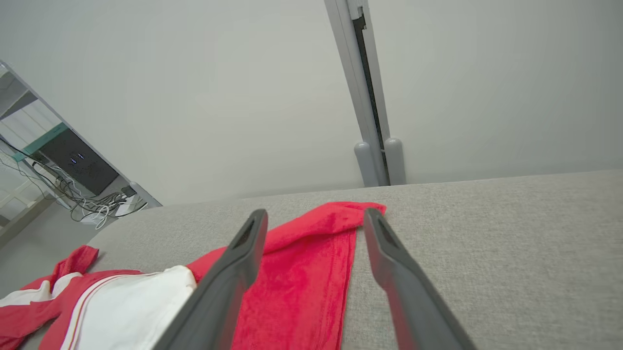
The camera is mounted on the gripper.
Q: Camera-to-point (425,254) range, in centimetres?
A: around 19.7cm
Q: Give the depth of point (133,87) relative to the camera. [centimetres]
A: around 63.8cm
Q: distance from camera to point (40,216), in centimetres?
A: around 212.0cm
